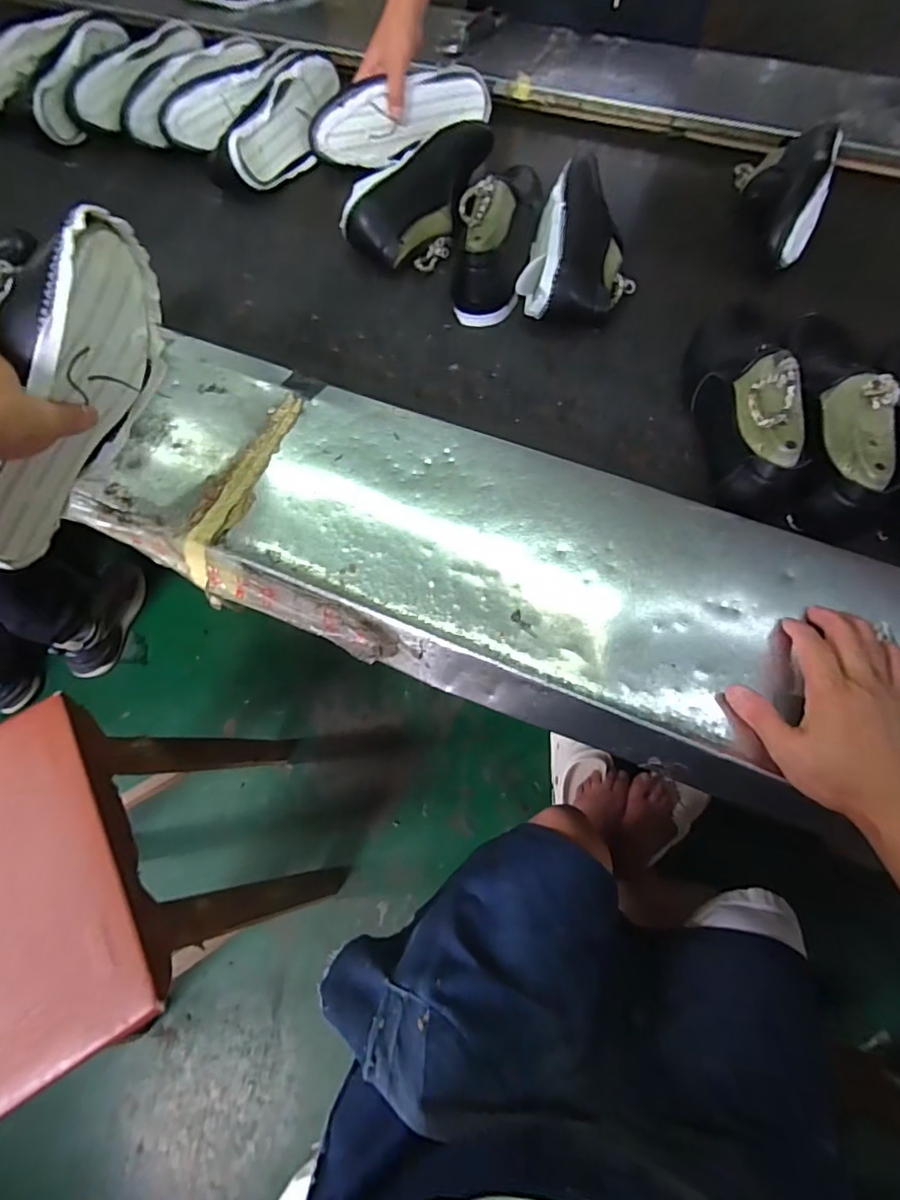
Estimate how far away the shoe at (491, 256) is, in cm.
66.8
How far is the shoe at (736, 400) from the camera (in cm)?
54.6
